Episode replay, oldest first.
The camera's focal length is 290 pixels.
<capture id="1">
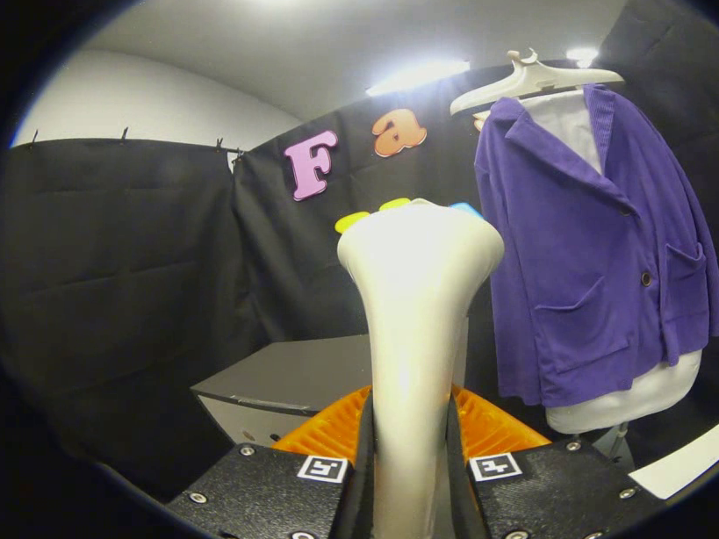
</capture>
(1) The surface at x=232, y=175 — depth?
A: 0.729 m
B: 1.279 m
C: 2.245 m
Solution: B: 1.279 m
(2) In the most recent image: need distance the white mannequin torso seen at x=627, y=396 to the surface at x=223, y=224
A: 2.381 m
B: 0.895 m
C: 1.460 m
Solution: C: 1.460 m
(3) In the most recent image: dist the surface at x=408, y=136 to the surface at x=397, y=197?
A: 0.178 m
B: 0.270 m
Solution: B: 0.270 m
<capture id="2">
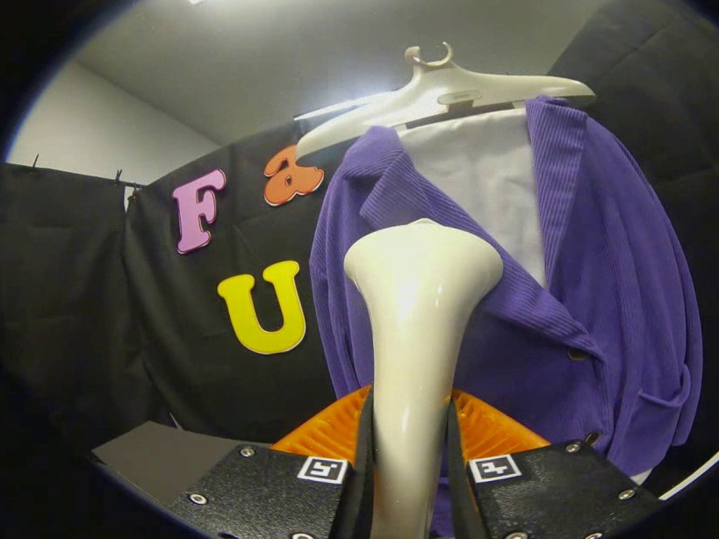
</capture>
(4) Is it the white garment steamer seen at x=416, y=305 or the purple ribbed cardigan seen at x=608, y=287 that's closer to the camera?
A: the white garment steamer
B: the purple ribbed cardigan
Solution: A: the white garment steamer
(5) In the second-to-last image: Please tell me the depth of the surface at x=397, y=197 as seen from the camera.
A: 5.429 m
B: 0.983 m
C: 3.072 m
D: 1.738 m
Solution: B: 0.983 m
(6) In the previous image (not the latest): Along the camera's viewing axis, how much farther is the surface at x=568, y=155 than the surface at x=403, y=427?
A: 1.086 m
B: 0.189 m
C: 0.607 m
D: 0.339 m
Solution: B: 0.189 m
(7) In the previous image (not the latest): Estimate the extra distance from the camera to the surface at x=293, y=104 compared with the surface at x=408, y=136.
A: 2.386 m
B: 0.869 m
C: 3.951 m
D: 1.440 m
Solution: D: 1.440 m
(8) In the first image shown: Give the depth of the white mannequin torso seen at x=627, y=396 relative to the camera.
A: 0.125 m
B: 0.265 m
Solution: B: 0.265 m
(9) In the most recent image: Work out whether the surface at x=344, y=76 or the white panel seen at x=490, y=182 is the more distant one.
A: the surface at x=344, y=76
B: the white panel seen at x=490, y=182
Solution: A: the surface at x=344, y=76
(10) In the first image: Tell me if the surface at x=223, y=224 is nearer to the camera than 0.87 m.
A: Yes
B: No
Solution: B: No
